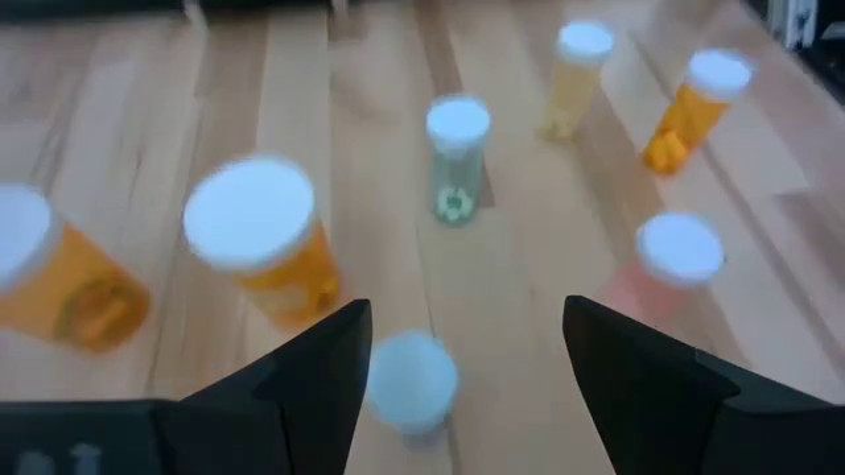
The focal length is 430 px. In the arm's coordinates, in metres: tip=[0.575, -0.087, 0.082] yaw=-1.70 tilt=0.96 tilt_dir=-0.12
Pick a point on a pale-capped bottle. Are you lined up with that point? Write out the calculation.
Pale-capped bottle: pixel (412, 380)
Going straight down, the gripper lands at: (454, 400)
Error right in the picture ≈ -0.015 m
Error up in the picture ≈ -0.010 m (as if seen from straight overhead; perspective puts the point's pixel above the landing spot)
Picture right, in the arm's axes = (cos(yaw), sin(yaw)) = (cos(-1.70), sin(-1.70)) = (-0.129, -0.992)
Picture up, in the arm's axes = (-sin(yaw), cos(yaw)) = (0.992, -0.129)
Move = error right × picture right + error up × picture up = -0.015 × (-0.129, -0.992) + (-0.010) × (0.992, -0.129) = (-0.008, 0.016) m
Target = tip + move = (0.575, -0.087) + (-0.008, 0.016) = (0.567, -0.071) m
Length of the move = √((-0.008)² + 0.016²) = 0.018 m
Lined up (within 0.02 m)? 0.018 < 0.02, so yes
